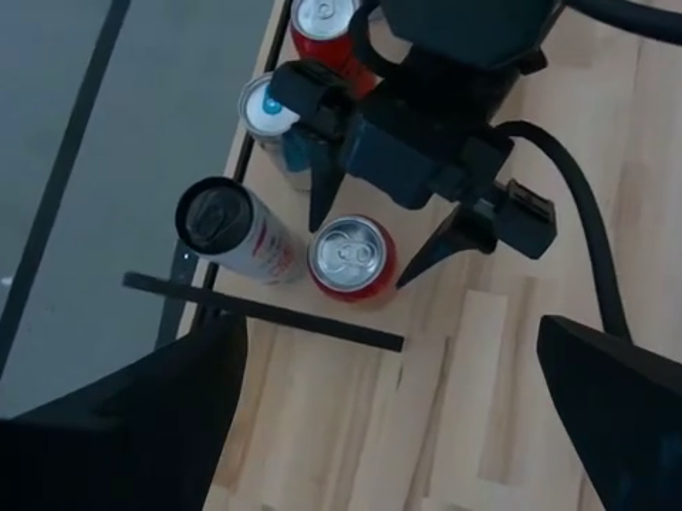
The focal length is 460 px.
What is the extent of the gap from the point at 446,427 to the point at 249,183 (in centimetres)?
31.4

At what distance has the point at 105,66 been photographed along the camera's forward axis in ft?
5.352

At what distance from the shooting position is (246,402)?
1.570 feet

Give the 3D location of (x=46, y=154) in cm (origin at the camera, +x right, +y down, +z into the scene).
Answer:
(-99.1, -34.2, 159.2)

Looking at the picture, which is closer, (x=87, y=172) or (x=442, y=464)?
(x=442, y=464)

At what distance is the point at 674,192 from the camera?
450 mm

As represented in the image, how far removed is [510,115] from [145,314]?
4.077ft

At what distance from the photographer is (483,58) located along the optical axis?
176 millimetres

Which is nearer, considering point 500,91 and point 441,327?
point 500,91

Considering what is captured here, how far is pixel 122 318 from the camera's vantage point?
1420 millimetres

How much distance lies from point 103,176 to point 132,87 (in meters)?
0.327

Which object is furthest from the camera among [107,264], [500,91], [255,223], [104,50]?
[104,50]

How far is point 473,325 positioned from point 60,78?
5.815 feet

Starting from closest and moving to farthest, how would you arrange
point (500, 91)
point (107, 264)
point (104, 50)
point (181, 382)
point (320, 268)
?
point (181, 382)
point (500, 91)
point (320, 268)
point (107, 264)
point (104, 50)

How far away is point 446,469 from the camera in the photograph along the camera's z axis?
1.422 ft

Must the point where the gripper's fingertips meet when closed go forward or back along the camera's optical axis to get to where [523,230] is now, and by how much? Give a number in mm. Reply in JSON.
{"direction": "forward", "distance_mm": 132}

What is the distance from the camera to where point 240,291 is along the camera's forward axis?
18.10 inches

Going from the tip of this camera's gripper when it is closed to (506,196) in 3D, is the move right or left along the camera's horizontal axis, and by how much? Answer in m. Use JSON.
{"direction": "right", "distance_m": 0.072}

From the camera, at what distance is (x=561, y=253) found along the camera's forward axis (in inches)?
17.97

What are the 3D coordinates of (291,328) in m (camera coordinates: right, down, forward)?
(-0.051, 0.077, 0.486)

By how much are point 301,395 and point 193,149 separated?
1.219m

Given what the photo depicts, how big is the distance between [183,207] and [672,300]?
451 millimetres

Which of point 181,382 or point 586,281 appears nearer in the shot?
point 181,382

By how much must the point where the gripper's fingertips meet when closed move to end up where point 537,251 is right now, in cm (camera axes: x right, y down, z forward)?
(9.0, -2.2, 13.3)

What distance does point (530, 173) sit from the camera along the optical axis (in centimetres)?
47.8

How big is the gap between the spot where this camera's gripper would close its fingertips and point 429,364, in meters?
0.366

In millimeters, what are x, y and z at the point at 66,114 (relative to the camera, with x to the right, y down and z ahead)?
(-938, -483, 1614)
